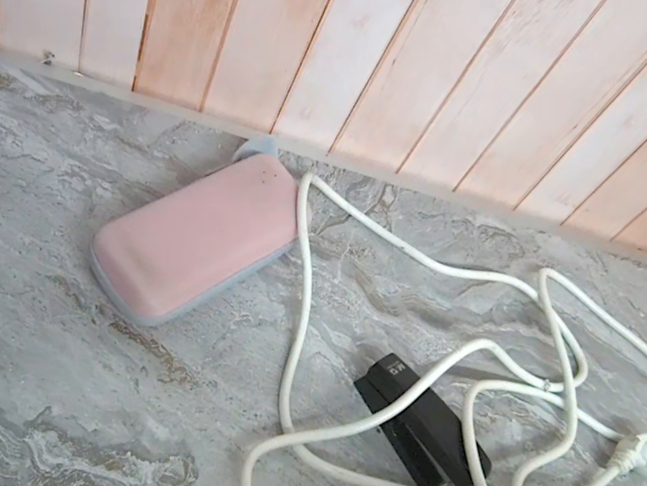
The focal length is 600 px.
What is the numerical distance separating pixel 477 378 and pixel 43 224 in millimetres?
352

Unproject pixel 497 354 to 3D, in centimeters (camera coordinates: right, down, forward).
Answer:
(13.2, 8.2, 47.7)

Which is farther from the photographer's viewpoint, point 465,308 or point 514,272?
point 514,272

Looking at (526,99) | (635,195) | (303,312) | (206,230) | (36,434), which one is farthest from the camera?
(635,195)

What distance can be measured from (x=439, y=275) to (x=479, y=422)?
4.86 inches

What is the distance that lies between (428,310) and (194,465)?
0.235m

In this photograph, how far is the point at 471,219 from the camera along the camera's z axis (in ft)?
1.958

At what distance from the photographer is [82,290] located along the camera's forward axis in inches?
15.30

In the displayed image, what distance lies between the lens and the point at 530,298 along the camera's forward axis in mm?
570

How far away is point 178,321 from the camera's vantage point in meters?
0.408

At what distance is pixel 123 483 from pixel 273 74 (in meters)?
0.330

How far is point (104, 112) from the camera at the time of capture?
0.482 m

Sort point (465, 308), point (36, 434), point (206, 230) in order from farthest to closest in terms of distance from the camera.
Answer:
point (465, 308), point (206, 230), point (36, 434)

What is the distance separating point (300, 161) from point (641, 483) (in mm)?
379

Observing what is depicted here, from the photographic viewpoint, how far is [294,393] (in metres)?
0.416

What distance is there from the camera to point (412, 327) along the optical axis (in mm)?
492

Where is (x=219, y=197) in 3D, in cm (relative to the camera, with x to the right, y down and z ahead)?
(-7.7, -2.9, 42.6)

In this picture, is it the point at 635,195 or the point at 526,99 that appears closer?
the point at 526,99

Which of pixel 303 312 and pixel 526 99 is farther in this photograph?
pixel 526 99

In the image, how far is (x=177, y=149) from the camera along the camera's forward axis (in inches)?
19.38

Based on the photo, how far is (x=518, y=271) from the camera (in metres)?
0.584

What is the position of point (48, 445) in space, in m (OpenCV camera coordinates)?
(-0.161, 0.111, 0.329)

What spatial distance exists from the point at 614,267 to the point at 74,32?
559 mm
